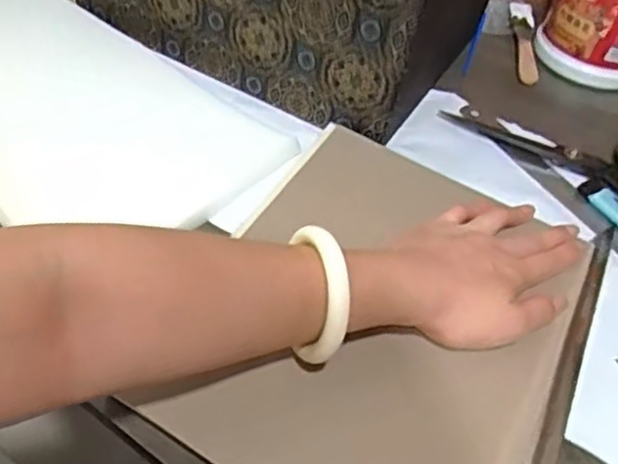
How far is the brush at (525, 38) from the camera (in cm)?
75.5
